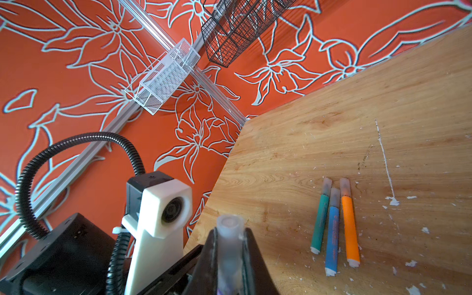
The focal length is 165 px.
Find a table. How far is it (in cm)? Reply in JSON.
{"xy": [332, 115], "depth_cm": 44.9}
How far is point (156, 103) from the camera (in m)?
0.58
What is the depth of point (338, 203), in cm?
29.7
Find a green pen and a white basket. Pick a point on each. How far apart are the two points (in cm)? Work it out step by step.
Green pen: pixel (320, 217), depth ≈ 30.1 cm
White basket: pixel (163, 76), depth ≈ 55.0 cm
Gap in the image plane ≈ 51.0 cm
Depth gap = 55.0 - 30.1 = 24.9 cm
Straight-line distance = √(gap in the image plane² + depth gap²) = √(51.0² + 24.9²) = 56.8 cm
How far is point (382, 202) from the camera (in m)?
0.26
